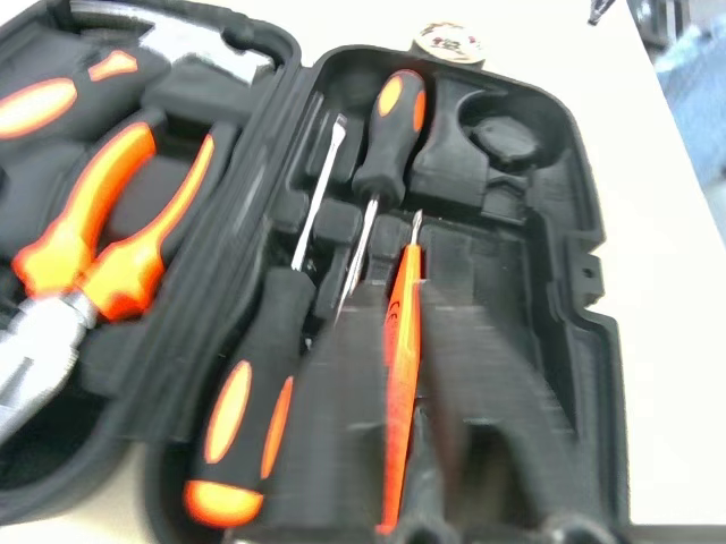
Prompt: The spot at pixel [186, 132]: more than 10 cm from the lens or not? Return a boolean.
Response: True

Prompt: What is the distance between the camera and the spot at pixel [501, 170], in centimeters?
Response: 21.7 cm

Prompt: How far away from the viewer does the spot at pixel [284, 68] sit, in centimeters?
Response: 21.7 cm

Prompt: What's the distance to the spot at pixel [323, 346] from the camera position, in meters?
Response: 0.074 m

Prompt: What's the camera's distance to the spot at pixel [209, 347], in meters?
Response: 0.137 m

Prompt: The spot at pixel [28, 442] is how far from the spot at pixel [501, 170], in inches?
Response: 8.2 in

